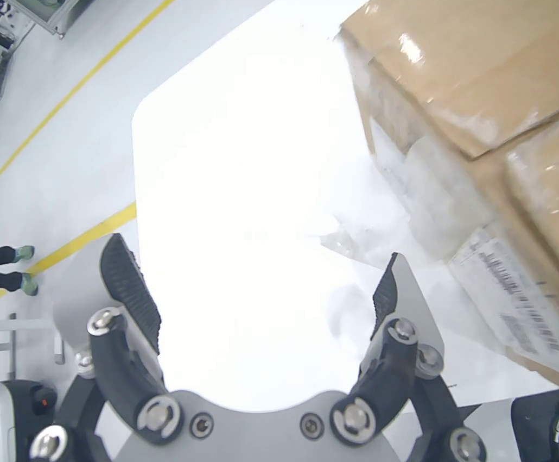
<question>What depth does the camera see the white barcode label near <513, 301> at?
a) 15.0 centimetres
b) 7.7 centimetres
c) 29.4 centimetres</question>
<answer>a)</answer>
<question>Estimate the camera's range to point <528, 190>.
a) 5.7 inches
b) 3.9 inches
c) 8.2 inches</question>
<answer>b)</answer>
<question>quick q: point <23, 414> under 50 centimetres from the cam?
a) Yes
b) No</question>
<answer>b)</answer>
